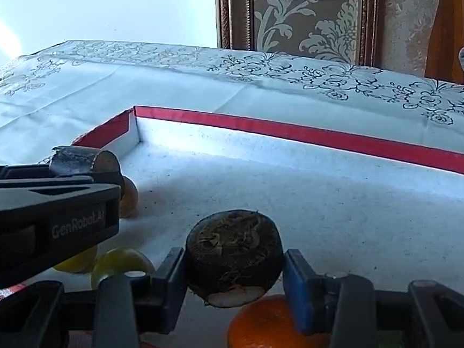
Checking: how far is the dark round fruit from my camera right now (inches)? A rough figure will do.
5 in.
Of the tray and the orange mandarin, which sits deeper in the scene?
The tray.
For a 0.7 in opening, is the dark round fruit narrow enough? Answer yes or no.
No.
